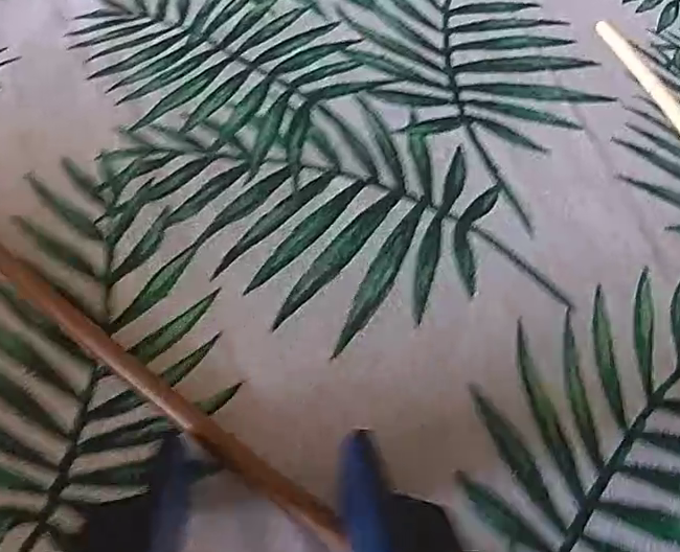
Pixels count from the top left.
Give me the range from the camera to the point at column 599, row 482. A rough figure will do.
132 millimeters.
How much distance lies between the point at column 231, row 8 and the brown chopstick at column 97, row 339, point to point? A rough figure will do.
124 millimeters.
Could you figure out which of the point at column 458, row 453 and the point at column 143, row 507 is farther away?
The point at column 458, row 453.
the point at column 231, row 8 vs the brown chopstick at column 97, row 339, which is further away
The point at column 231, row 8.
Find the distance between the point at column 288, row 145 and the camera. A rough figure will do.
174 millimeters.
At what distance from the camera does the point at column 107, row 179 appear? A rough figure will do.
163 millimeters.
